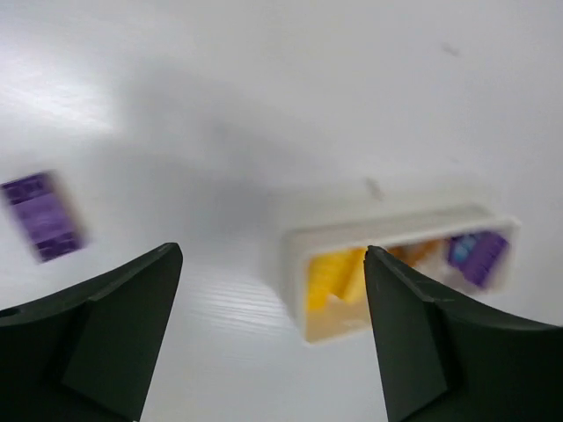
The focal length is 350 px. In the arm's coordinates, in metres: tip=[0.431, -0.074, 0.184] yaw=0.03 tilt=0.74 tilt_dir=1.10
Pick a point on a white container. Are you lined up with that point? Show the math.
White container: at (319, 223)
Going straight down, the gripper lands at: (197, 188)
Gap right in the image ~ 0.123 m
Gap up in the image ~ -0.044 m
Image right, in the arm's axes = (cos(yaw), sin(yaw)) = (cos(0.03), sin(0.03)) = (1.000, 0.030)
Image up, in the arm's axes = (-sin(yaw), cos(yaw)) = (-0.030, 1.000)
Move = gap right * image right + gap up * image up = 0.123 * (1.000, 0.030) + (-0.044) * (-0.030, 1.000) = (0.124, -0.040) m
New position = tip + move = (0.431, -0.074) + (0.124, -0.040) = (0.555, -0.114) m
Distance to move = sqrt(0.124**2 + (-0.040)**2) = 0.130 m
Lined up (within 0.02 m)? 0.130 >= 0.02, so no
